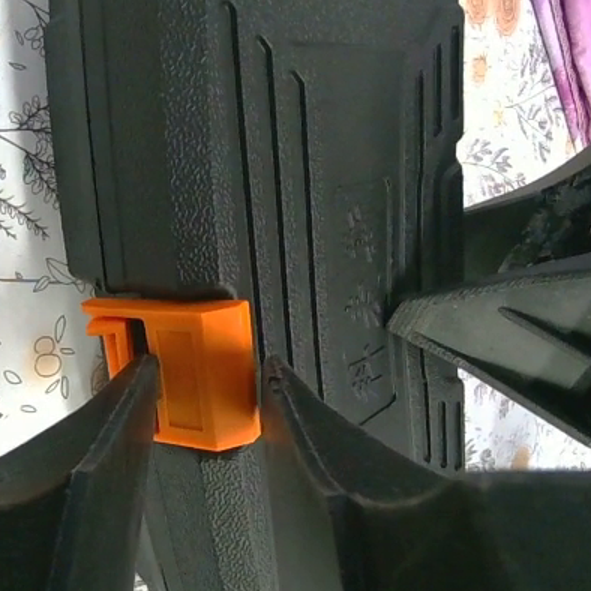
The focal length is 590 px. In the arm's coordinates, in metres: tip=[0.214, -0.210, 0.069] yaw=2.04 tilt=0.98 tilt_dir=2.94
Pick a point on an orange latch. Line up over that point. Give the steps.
Orange latch: pixel (203, 344)
Where the gripper would land: (206, 368)
Error right in the image ≈ -0.007 m
Error up in the image ≈ 0.009 m
Image right, in the arm's axes = (cos(yaw), sin(yaw)) = (cos(2.04), sin(2.04)) = (-0.452, 0.892)
Image up, in the arm's axes = (-sin(yaw), cos(yaw)) = (-0.892, -0.452)
Move = error right * image right + error up * image up = -0.007 * (-0.452, 0.892) + 0.009 * (-0.892, -0.452) = (-0.005, -0.010) m
Target = tip + move = (0.214, -0.210) + (-0.005, -0.010) = (0.209, -0.220) m
Length of the move = sqrt((-0.005)^2 + (-0.010)^2) = 0.011 m
Lined up before the move (within 0.02 m)? 0.011 < 0.02, so yes
